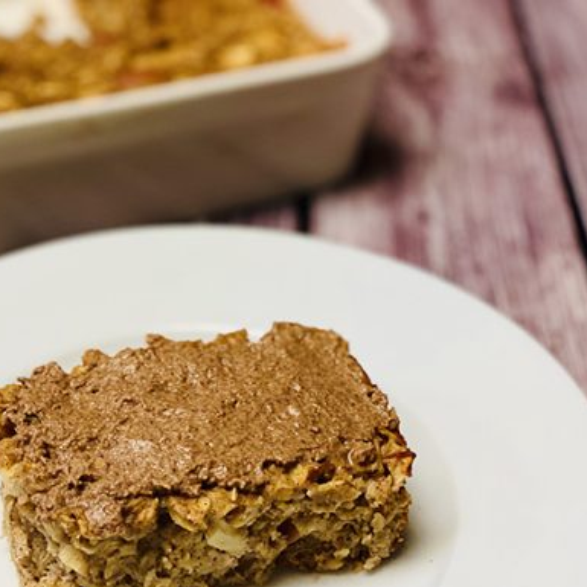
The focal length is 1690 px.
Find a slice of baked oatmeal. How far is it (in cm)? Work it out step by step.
Position in the image: (194, 470)
Edges: (2, 494), (404, 442)
Apparent span = sqrt((404 - 2)^2 + (494 - 442)^2) = 405 px
Actual span ≈ 9.0 cm
Distance from the camera = focal length * actual span / apparent span = 1690 * 9.0 / 405 = 37.6 cm
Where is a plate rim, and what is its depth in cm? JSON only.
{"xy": [171, 229], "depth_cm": 46.5}
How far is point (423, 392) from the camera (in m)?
0.42
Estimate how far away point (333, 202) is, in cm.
53.4
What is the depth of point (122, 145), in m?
0.48
